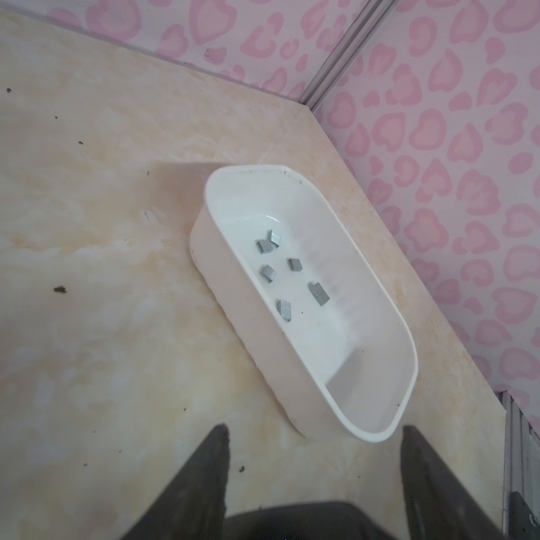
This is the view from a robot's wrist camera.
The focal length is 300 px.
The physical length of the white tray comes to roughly 24.2 centimeters.
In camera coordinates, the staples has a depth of 35.4 centimeters.
